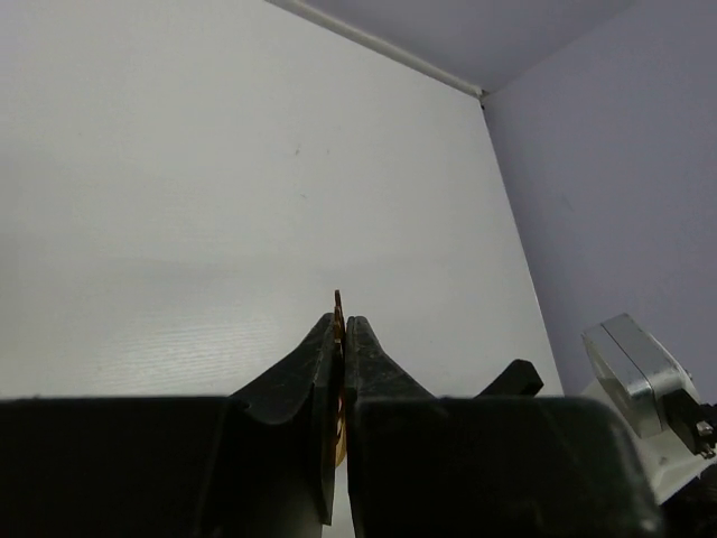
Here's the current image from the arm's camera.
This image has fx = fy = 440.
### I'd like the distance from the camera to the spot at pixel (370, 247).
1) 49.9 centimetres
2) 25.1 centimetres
1

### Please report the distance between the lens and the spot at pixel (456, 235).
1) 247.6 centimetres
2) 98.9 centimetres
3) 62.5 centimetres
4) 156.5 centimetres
3

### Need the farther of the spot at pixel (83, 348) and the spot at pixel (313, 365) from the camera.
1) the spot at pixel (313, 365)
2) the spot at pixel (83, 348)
2

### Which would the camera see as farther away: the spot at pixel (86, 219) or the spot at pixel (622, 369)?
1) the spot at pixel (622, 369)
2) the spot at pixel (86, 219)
2

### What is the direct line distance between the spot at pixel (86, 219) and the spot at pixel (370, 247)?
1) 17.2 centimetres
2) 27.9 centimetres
2

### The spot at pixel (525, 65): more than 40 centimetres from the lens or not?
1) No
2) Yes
2

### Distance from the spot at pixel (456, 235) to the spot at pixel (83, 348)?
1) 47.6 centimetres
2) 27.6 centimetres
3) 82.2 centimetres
1

